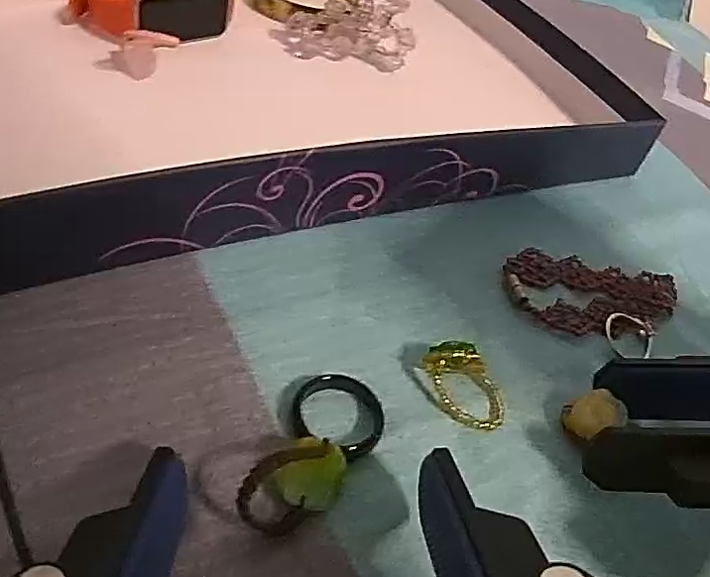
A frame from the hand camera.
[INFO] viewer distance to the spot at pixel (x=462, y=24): 32.1 cm.
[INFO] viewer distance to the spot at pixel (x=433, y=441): 14.4 cm.
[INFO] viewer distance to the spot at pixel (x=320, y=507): 12.3 cm.
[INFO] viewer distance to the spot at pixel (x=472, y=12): 31.9 cm.
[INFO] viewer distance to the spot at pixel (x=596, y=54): 34.8 cm.
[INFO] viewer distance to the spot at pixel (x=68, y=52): 21.6 cm.
